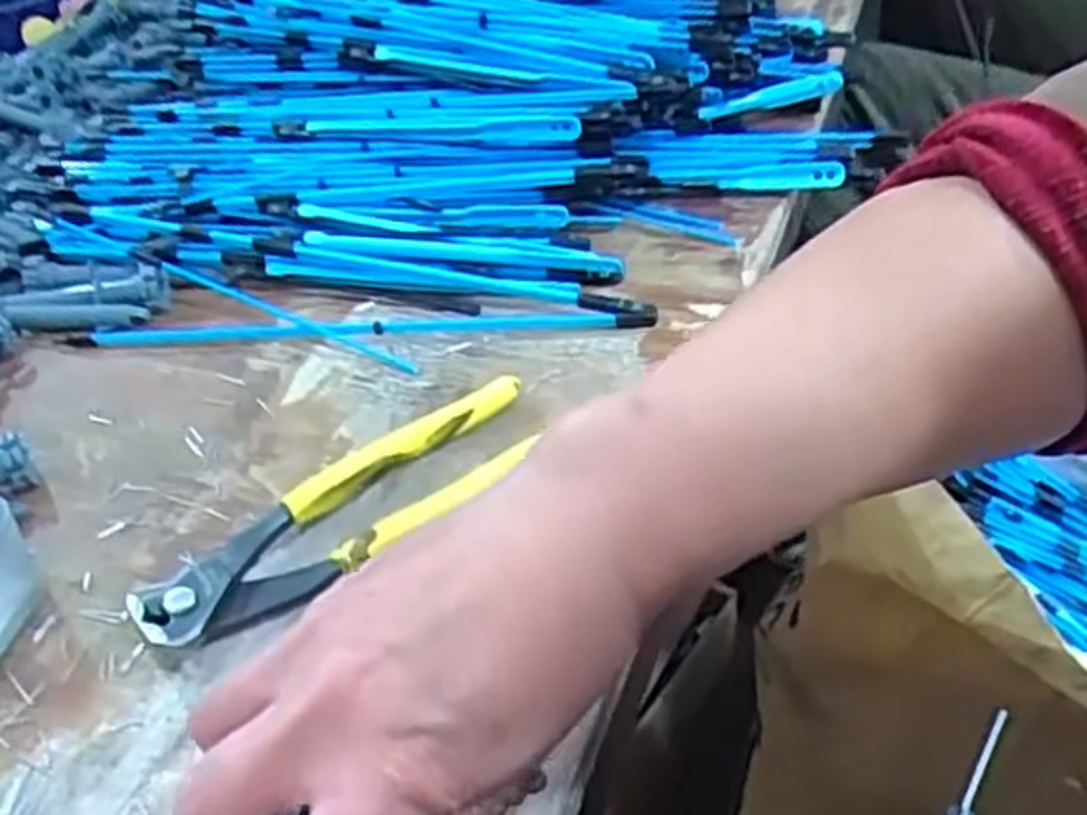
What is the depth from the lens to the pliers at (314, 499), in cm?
38.3
